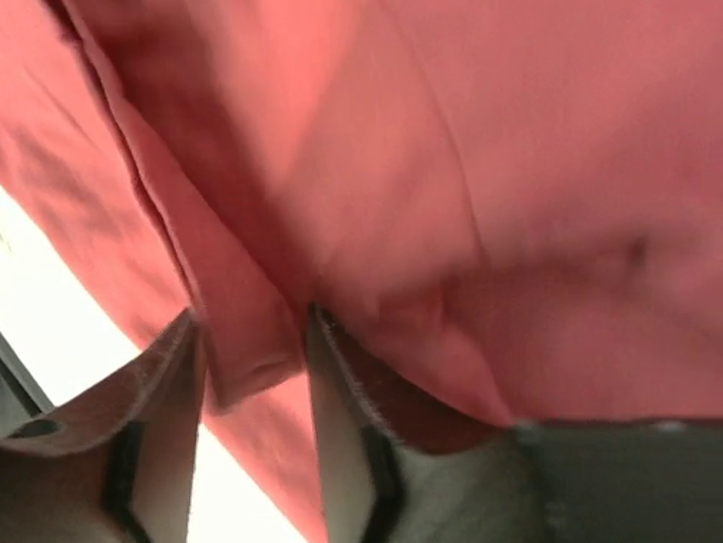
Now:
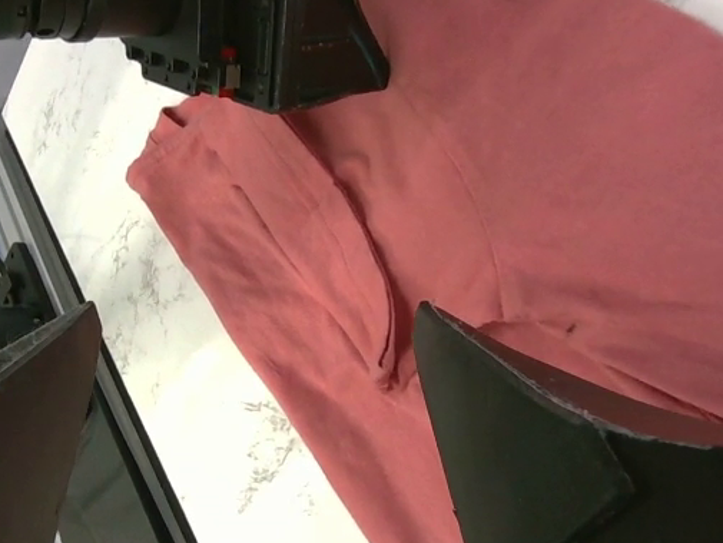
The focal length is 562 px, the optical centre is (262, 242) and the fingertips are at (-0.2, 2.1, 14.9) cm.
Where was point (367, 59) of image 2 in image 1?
out of view
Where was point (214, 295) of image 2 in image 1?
[52, 236]
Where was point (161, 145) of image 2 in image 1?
out of view
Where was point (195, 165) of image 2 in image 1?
out of view
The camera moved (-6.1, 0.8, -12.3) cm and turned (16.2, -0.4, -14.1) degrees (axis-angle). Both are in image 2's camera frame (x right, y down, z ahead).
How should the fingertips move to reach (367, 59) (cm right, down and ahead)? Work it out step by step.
In image 1: out of view, so can't triangulate
Estimated depth ≈ 25.3 cm
Right of the camera = (x - centre x) * depth / focal length = (367 - 262) * 25.3 / 562 = 4.7 cm
Down from the camera = (y - centre y) * depth / focal length = (59 - 242) * 25.3 / 562 = -8.2 cm
Offset = (right, down, depth) - fingertips = (4.7, -8.2, 25.3) - (-0.2, 2.1, 14.9) = (4.9, -10.3, 10.4) cm
Between the fingers? no
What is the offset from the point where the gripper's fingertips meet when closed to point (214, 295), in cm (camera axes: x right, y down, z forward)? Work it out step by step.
In image 1: (52, 236)
Lens distortion: small
Corrected for the turn = (52, 236) rotated by (-16.2, 0.4, 14.1) degrees = (40, 344)
Disparity in x = 40 - 214 = -174 px
Pixels from centre = 40 - 262 = -222 px
Depth = (focal length * move right - pixels from centre * move ahead) / disparity = (562 * (-6.1) - (-222) * (-12.3)) / (-174) = (-3428.2 - 2730.6) / (-174) = -6158.8 / (-174) = 35.4 cm
Right of the camera = (x - centre x) * depth / focal length = (214 - 262) * 35.4 / 562 = -3.0 cm
Down from the camera = (y - centre y) * depth / focal length = (295 - 242) * 35.4 / 562 = 3.3 cm
Offset = (right, down, depth) - fingertips = (-3.0, 3.3, 35.4) - (-0.2, 2.1, 14.9) = (-2.8, 1.2, 20.5) cm
Between the fingers? no
